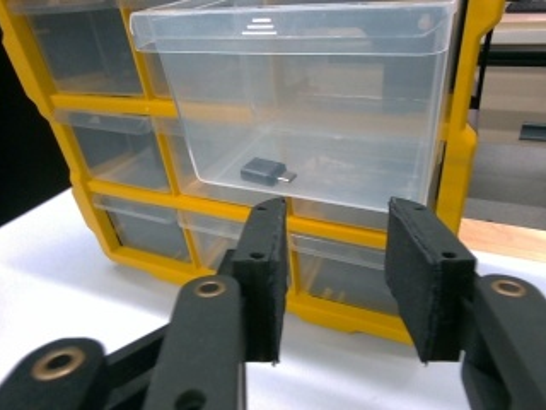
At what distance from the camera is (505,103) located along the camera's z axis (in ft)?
4.026

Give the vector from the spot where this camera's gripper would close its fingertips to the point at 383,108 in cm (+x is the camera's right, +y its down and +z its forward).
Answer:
(2.3, -4.3, 2.6)

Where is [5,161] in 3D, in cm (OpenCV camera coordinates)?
(-93.8, -15.4, 139.2)

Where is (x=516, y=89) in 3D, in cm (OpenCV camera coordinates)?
(83.0, -39.4, 118.9)

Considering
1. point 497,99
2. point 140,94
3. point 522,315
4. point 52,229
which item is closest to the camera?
point 522,315

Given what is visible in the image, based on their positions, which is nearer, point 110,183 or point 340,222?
point 340,222

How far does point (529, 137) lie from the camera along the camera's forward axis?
124.4cm

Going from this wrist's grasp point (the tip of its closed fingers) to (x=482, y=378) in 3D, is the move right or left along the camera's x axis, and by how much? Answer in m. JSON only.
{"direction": "right", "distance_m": 0.020}

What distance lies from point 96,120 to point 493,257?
44.6cm

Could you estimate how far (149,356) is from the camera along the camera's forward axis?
0.068m

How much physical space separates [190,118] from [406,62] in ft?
0.327

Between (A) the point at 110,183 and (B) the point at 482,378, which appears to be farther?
(A) the point at 110,183

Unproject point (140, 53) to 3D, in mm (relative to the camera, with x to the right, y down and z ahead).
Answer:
(-104, -121, 305)

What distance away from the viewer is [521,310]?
5.9 cm

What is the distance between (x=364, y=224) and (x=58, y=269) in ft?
1.327

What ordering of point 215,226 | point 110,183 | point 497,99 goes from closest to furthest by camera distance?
point 215,226, point 110,183, point 497,99

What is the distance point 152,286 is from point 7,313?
0.156 metres

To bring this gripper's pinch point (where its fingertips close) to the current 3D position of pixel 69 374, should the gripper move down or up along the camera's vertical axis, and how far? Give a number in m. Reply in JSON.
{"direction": "down", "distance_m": 0.018}

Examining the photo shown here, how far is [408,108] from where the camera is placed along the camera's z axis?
0.133 meters

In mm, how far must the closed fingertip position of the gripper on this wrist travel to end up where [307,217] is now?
202

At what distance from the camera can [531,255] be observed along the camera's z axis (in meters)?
0.435

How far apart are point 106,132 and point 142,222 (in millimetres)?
107

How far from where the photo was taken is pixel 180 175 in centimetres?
35.7

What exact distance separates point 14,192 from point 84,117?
1.322 metres

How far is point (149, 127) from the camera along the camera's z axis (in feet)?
1.086

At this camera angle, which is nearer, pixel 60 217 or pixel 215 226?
pixel 215 226

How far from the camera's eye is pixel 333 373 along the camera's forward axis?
31.9 cm
